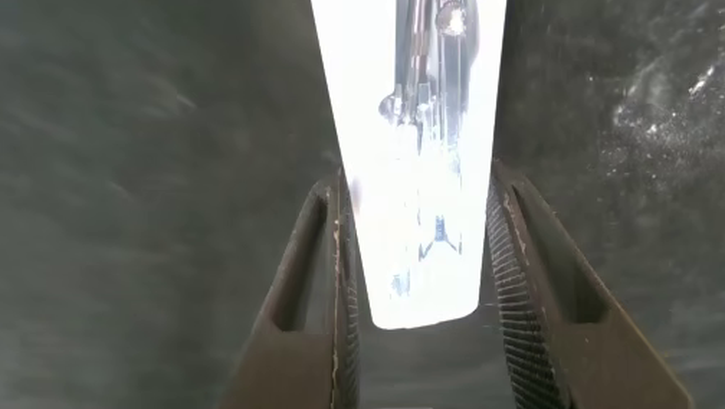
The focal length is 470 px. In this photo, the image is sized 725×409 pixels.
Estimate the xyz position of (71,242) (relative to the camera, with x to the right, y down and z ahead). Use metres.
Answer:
(-0.135, 0.018, 0.220)

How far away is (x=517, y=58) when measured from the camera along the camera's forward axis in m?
0.177

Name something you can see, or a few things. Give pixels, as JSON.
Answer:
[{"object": "slim white clear-topped case", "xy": [417, 130]}]

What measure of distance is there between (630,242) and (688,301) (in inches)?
2.54

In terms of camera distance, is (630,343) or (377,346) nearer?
(630,343)

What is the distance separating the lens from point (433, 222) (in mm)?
122

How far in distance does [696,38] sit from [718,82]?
0.024 meters

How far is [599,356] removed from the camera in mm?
71

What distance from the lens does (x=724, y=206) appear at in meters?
0.218

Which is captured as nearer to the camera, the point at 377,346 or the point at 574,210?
the point at 574,210

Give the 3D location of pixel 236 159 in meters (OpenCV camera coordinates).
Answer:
(-0.053, -0.019, 0.198)

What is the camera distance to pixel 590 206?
21.6 cm

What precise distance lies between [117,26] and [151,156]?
5.2 cm

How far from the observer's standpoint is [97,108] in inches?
7.27

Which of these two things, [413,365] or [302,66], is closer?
[302,66]

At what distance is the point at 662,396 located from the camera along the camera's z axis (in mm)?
65

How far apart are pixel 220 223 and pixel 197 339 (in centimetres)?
8.1

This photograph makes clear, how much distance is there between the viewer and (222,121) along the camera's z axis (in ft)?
0.619
